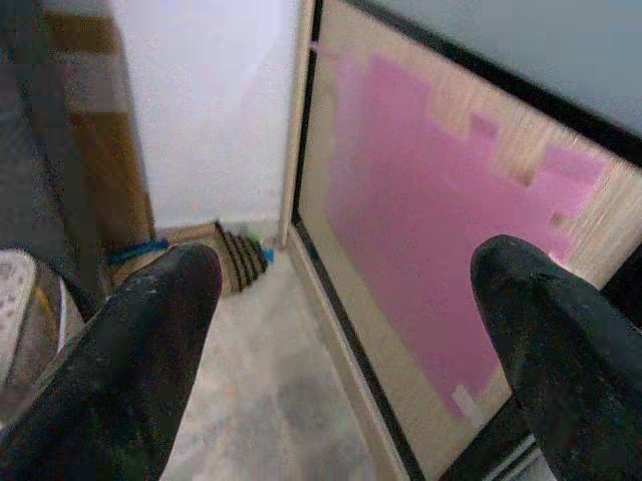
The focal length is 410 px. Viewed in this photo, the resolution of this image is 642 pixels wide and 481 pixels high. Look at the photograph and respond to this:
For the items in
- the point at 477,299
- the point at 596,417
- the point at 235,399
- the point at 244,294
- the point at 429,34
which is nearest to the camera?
the point at 596,417

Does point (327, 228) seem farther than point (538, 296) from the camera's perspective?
Yes

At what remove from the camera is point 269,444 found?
76.6 centimetres

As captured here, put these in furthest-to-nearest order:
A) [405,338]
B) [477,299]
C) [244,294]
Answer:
[244,294] → [405,338] → [477,299]

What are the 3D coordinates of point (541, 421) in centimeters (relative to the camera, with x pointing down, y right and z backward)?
(3.2, 3.8, -7.2)

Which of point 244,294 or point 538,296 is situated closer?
point 538,296

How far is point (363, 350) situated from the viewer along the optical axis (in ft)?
2.658

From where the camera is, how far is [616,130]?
0.312m

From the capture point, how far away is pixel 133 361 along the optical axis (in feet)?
0.199

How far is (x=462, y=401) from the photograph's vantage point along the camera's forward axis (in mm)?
522

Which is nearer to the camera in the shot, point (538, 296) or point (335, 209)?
point (538, 296)

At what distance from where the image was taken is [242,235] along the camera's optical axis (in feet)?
3.657

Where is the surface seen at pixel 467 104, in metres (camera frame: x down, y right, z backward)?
(-0.149, 0.159, -0.452)

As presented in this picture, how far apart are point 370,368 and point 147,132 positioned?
690mm

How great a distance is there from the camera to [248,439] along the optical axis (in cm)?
76.7

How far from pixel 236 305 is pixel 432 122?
0.663 m

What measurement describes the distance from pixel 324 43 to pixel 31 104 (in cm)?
52.6

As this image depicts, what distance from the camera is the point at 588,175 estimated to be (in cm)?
33.2

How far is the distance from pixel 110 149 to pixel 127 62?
186 millimetres

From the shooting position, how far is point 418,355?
2.004ft

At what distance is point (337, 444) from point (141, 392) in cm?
81.8

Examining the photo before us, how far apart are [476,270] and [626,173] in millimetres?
287

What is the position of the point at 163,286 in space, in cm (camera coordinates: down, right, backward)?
(0.8, -2.9, -7.4)
